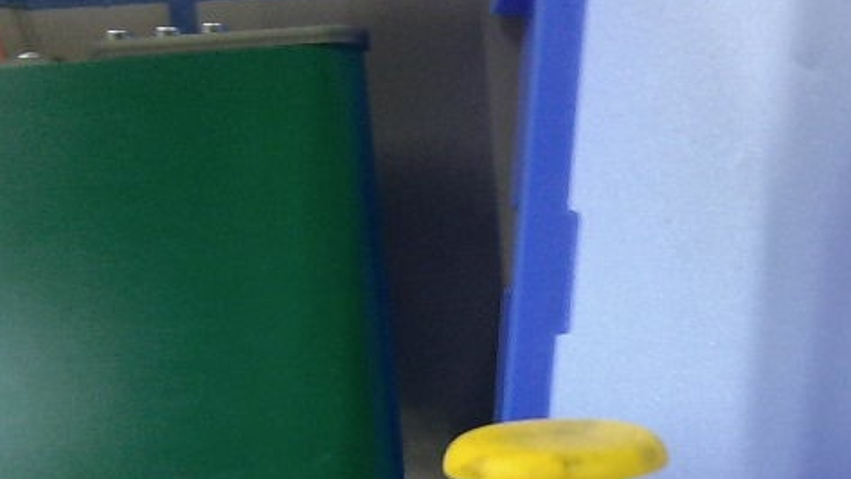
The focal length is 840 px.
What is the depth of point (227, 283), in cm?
26.0
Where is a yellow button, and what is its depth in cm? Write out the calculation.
Position in the image: (547, 470)
Edges: (447, 471), (646, 471)
Apparent size = 646 - 447 = 199 px
Real size ≈ 3.7 cm
Depth = focal length * real size / apparent size = 840 * 3.7 / 199 = 15.6 cm
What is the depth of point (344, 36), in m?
0.257
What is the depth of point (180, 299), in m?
0.260
